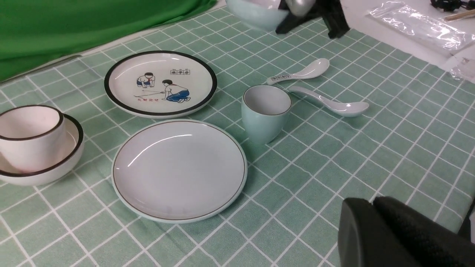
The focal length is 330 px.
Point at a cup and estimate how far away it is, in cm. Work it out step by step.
Location: (266, 104)
Endpoints: (255, 143), (271, 86)
Apparent size = √((271 - 255)² + (143 - 86)²) = 59 px
Actual size ≈ 9.1 cm
Depth = focal length × actual size / apparent size = 330 × 9.1 / 59 = 50.9 cm
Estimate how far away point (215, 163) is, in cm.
48.2
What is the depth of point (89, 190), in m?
0.440
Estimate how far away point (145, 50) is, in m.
0.685
